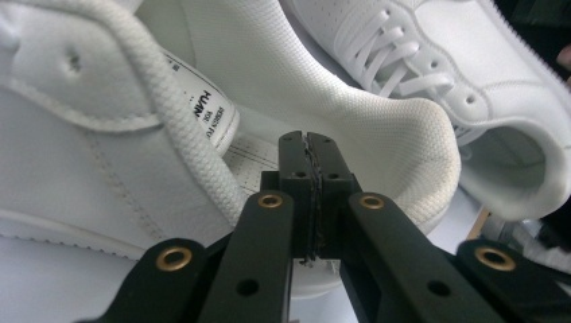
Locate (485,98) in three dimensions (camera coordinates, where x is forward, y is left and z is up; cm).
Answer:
(17.9, -12.3, 3.9)

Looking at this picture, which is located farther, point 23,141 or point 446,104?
point 446,104

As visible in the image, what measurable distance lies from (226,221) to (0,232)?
0.279 ft

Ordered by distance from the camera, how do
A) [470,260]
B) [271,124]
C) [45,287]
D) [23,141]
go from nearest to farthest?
[470,260] < [23,141] < [45,287] < [271,124]

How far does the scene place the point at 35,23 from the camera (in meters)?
0.07

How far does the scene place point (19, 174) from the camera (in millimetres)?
87

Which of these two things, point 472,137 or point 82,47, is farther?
point 472,137

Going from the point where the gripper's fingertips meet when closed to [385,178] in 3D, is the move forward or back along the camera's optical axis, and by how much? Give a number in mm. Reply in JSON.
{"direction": "forward", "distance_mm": 21}

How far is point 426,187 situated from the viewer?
0.10 metres

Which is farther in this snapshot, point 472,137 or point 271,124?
point 472,137

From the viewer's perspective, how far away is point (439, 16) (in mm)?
189

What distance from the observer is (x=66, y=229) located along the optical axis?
3.93 inches

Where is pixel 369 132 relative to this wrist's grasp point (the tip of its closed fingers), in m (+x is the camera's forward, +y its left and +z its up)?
(0.022, -0.029, 0.015)

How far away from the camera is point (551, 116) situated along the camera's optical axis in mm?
189

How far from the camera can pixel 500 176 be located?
0.24 metres

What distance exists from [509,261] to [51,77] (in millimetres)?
110

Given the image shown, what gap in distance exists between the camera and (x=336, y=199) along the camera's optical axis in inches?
3.39

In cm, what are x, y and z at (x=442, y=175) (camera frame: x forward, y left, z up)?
(9.7, -5.2, -0.5)

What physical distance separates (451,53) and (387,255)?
17.5 centimetres

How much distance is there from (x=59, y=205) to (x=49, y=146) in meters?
0.02

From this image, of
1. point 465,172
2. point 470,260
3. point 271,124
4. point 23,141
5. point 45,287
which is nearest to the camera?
point 470,260

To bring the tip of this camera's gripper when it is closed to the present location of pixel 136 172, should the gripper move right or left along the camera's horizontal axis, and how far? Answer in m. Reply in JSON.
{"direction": "left", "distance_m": 0.053}

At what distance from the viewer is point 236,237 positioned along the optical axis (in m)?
0.06

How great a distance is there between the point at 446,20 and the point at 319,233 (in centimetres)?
17.8

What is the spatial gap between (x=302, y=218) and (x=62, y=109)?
0.230 ft

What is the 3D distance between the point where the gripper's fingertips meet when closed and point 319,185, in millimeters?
24

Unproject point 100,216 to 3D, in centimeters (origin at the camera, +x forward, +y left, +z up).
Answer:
(9.7, 6.2, -1.8)
